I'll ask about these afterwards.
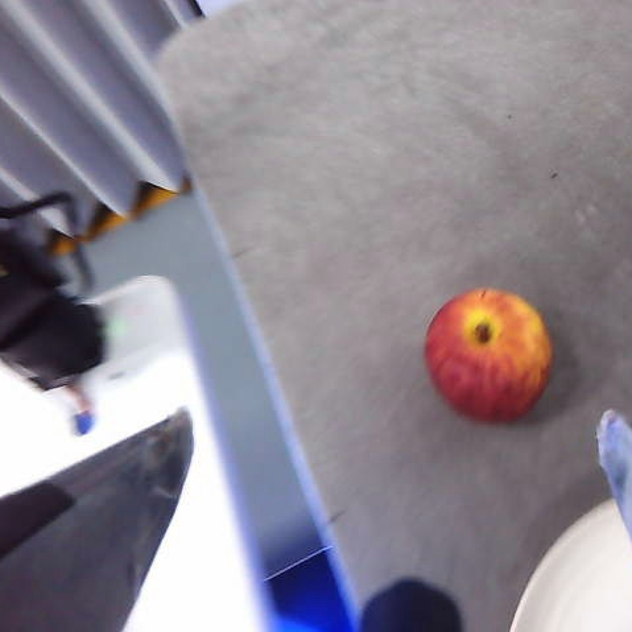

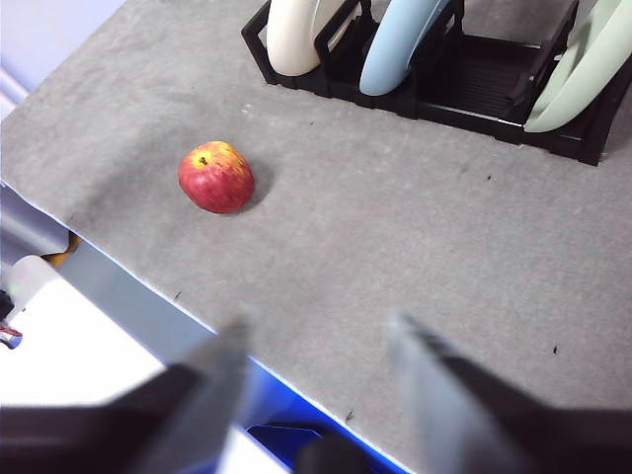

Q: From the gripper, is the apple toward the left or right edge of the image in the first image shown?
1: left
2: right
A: 2
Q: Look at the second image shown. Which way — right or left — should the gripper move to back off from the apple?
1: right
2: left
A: 1
